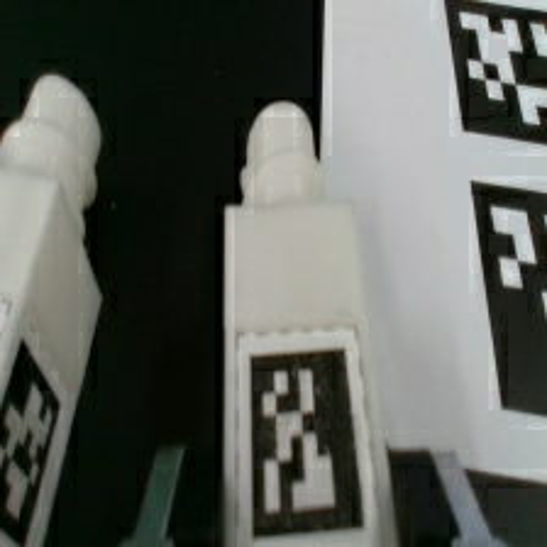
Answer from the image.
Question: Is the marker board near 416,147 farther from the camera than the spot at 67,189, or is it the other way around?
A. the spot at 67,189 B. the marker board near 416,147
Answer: B. the marker board near 416,147

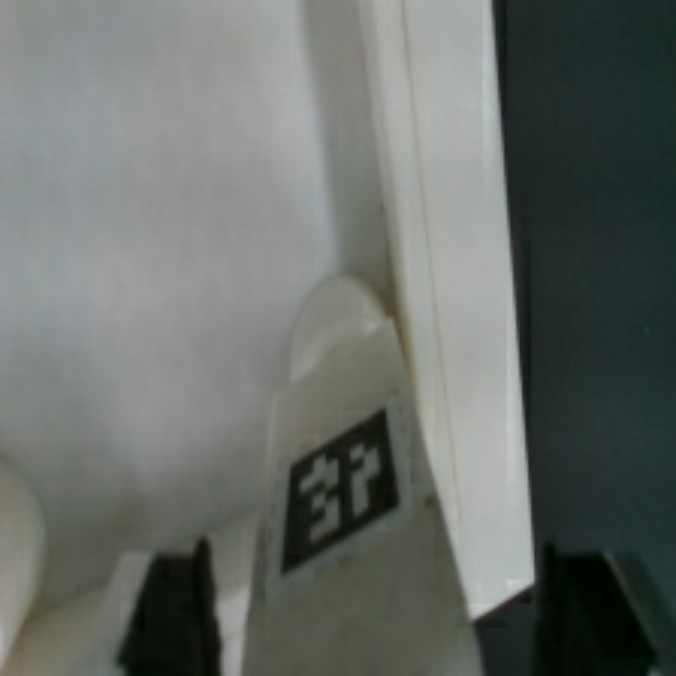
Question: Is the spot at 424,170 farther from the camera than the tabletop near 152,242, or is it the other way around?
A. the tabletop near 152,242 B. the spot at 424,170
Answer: A. the tabletop near 152,242

